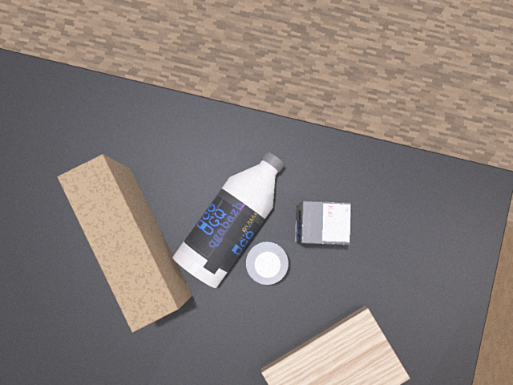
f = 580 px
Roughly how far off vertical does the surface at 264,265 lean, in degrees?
90 degrees
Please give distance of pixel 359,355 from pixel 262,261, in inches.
8 in
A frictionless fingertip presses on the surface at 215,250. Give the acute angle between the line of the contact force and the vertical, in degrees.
12 degrees
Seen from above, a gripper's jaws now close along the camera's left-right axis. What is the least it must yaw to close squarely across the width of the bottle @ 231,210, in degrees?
34 degrees
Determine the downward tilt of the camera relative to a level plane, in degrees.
86 degrees
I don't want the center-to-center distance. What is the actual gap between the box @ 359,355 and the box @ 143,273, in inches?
5 in
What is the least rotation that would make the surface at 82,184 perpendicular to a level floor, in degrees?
90 degrees
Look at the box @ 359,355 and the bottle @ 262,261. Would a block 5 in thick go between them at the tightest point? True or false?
False
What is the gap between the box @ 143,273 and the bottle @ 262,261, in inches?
3 in
